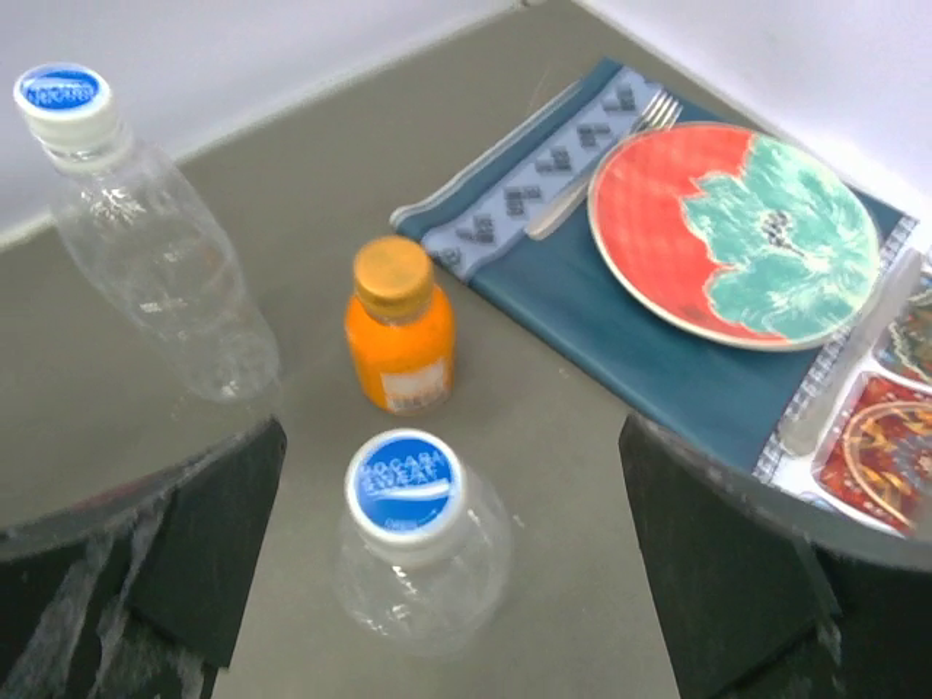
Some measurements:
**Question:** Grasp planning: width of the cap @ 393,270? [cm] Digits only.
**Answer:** 4.0

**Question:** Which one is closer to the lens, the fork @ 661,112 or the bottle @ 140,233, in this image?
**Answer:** bottle

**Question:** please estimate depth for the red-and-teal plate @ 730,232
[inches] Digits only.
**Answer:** 17.6

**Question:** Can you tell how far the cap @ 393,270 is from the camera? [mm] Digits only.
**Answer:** 290

